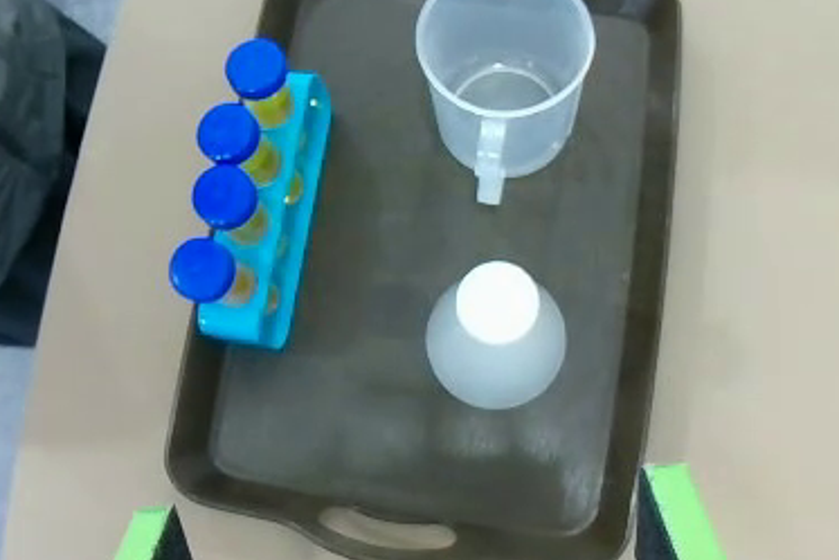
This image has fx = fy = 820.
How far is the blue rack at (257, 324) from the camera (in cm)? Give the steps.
Actual size ~ 17.3 cm
Edge pixels: (236, 343), (311, 75)
Size in the image = sqrt((311 - 236)**2 + (343 - 75)**2) = 278 px
Depth = focal length * actual size / size in the image = 820 * 17.3 / 278 = 51.0 cm
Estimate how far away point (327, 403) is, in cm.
51.3
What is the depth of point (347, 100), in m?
0.552
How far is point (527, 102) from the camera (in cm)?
52.6
